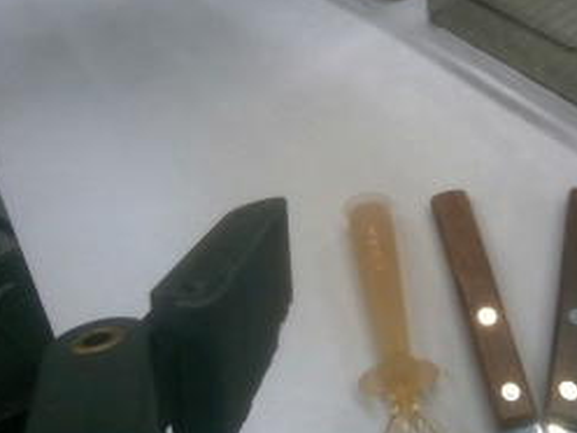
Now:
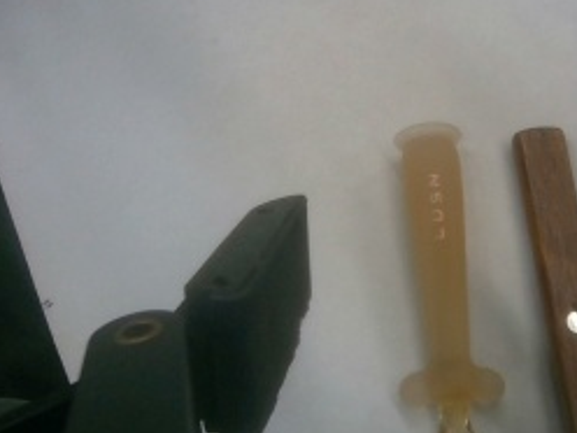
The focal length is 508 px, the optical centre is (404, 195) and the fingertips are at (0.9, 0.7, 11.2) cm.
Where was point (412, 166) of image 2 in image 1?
[356, 226]
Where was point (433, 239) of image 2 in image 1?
[374, 271]
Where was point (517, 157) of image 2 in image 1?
[434, 214]
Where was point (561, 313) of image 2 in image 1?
[474, 312]
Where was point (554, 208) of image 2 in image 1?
[463, 243]
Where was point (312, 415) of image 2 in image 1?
[288, 422]
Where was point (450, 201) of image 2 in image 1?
[385, 244]
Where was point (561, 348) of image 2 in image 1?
[477, 336]
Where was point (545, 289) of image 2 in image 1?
[462, 298]
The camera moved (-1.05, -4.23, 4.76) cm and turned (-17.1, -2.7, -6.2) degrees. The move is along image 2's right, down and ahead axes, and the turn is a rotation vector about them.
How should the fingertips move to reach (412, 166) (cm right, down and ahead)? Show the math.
In image 1: (356, 226)
Lens distortion: small
Corrected for the turn = (356, 226) rotated by (17.1, 2.7, 6.2) degrees = (384, 68)
Parallax in y = 68 - 166 = -98 px
Pixels from centre = 68 - 195 = -127 px
Depth = (focal length × move down - pixels from centre × move ahead) / parallax = (508 × (-4.23) - (-127) × 4.76) / (-98) = (-2148.84 - (-604.52)) / (-98) = -1544.32 / (-98) = 15.8 cm
Right of the camera = (x - centre x) × depth / focal length = (412 - 404) × 15.8 / 508 = 0.2 cm
Down from the camera = (y - centre y) × depth / focal length = (166 - 195) × 15.8 / 508 = -0.9 cm
From the fingertips = (right, down, depth) - fingertips = (0.2, -0.9, 15.8) - (0.9, 0.7, 11.2) = (-0.7, -1.6, 4.6) cm
Between the fingers? no
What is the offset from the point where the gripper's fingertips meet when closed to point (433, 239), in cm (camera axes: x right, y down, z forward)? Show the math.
In image 1: (374, 271)
Lens distortion: small
Corrected for the turn = (374, 271) rotated by (17.1, 2.7, 6.2) degrees = (398, 116)
Parallax in y = 116 - 239 = -123 px
Pixels from centre = 116 - 195 = -79 px
Depth = (focal length × move down - pixels from centre × move ahead) / parallax = (508 × (-4.23) - (-79) × 4.76) / (-123) = (-2148.84 - (-376.04)) / (-123) = -1772.8 / (-123) = 14.4 cm
Right of the camera = (x - centre x) × depth / focal length = (433 - 404) × 14.4 / 508 = 0.8 cm
Down from the camera = (y - centre y) × depth / focal length = (239 - 195) × 14.4 / 508 = 1.2 cm
From the fingertips = (right, down, depth) - fingertips = (0.8, 1.2, 14.4) - (0.9, 0.7, 11.2) = (-0.1, 0.5, 3.2) cm
Between the fingers? no
